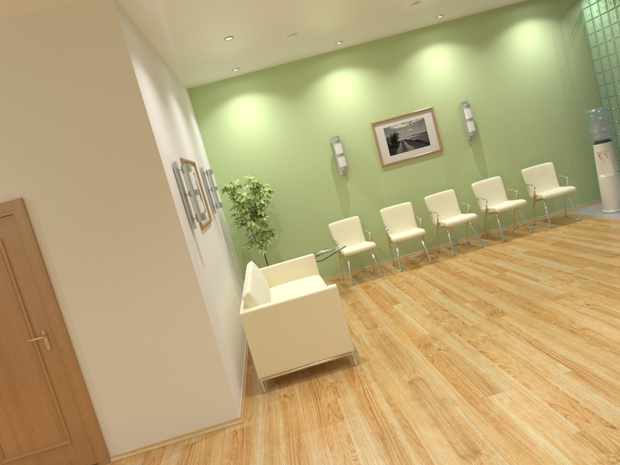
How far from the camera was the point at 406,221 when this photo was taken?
319 inches

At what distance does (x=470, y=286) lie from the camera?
20.0 feet

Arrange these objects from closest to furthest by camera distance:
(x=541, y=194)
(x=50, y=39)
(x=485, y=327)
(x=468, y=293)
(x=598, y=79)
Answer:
(x=50, y=39)
(x=485, y=327)
(x=468, y=293)
(x=541, y=194)
(x=598, y=79)

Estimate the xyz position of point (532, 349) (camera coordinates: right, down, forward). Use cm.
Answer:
(171, 89, 411)

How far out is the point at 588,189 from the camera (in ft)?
28.3

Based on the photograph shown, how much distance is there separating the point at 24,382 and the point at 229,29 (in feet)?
12.4

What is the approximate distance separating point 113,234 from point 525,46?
706cm

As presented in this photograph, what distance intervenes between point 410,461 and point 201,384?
178cm

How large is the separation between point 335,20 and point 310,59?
1.74 metres

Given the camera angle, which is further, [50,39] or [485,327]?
[485,327]

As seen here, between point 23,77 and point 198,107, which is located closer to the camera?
point 23,77

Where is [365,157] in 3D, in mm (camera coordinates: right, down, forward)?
(850, -1147, 8236)

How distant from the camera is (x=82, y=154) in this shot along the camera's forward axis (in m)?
3.92

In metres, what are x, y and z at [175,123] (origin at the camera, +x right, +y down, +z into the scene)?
(-1.35, -1.09, 5.37)

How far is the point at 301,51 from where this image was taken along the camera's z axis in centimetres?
750

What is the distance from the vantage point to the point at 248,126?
8029 mm

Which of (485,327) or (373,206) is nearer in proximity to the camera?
(485,327)

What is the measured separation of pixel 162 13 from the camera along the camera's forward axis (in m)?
4.53

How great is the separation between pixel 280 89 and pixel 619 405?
6.25 m

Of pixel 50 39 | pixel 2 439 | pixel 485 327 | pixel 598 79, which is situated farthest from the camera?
pixel 598 79

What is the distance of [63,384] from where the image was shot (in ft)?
13.4

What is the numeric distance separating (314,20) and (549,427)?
15.8ft

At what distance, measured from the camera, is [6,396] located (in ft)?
13.3
